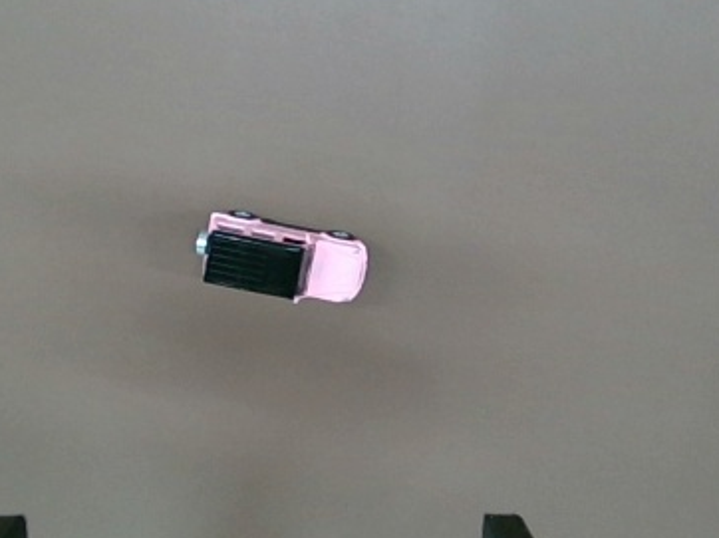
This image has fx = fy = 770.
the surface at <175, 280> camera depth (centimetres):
62.7
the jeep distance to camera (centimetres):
57.3
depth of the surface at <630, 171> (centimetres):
60.9
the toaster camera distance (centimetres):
No toaster in view
